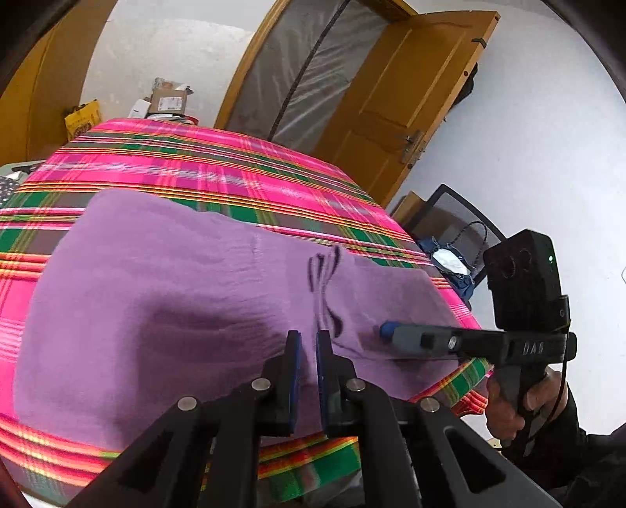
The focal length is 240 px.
does the plaid bedspread at pixel (x=218, y=163) sit further than 490 millimeters away from the lens
Return a boolean.
false
does the spot at (x=247, y=81) sit further than 930 millimeters away from the lens
Return a boolean.
true
does the spot at (x=241, y=290) sit further than 70 millimeters away from the lens
Return a boolean.
true
